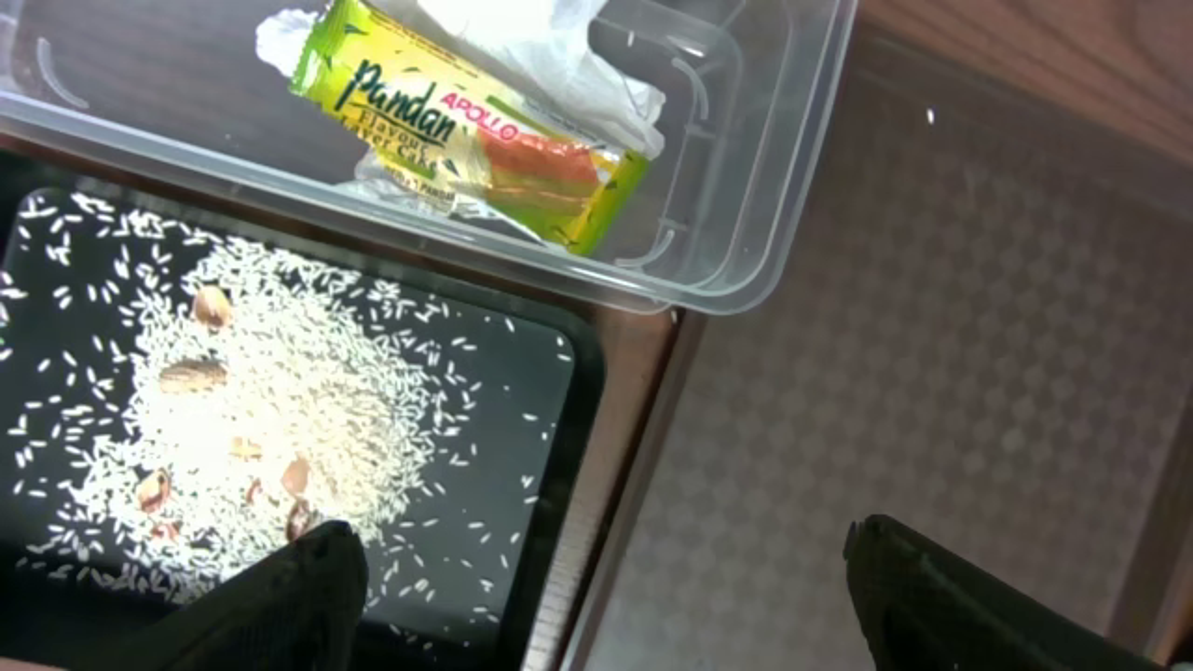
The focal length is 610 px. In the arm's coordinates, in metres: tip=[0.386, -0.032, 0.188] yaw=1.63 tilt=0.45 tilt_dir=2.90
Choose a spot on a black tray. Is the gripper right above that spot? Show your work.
Black tray: at (60, 617)
Going straight down, the gripper lands at: (540, 396)
Error right in the picture ≈ -0.212 m
Error up in the picture ≈ -0.098 m
Picture right, in the arm's axes = (cos(yaw), sin(yaw)) = (cos(1.63), sin(1.63)) = (-0.059, 0.998)
Picture up, in the arm's axes = (-sin(yaw), cos(yaw)) = (-0.998, -0.059)
Move = error right * picture right + error up * picture up = -0.212 * (-0.059, 0.998) + (-0.098) * (-0.998, -0.059) = (0.110, -0.206) m
New position = tip + move = (0.386, -0.032) + (0.110, -0.206) = (0.496, -0.238) m
Distance to move = sqrt(0.110^2 + (-0.206)^2) = 0.234 m
Lined up (within 0.02 m)? 0.234 >= 0.02, so no
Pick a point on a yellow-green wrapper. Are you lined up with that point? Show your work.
Yellow-green wrapper: at (466, 138)
Going straight down, the gripper lands at: (540, 396)
Error right in the picture ≈ -0.032 m
Error up in the picture ≈ 0.111 m
Picture right, in the arm's axes = (cos(yaw), sin(yaw)) = (cos(1.63), sin(1.63)) = (-0.059, 0.998)
Picture up, in the arm's axes = (-sin(yaw), cos(yaw)) = (-0.998, -0.059)
Move = error right * picture right + error up * picture up = -0.032 * (-0.059, 0.998) + 0.111 * (-0.998, -0.059) = (-0.109, -0.038) m
New position = tip + move = (0.386, -0.032) + (-0.109, -0.038) = (0.277, -0.070) m
Distance to move = sqrt((-0.109)^2 + (-0.038)^2) = 0.115 m
Lined up (within 0.02 m)? 0.115 >= 0.02, so no
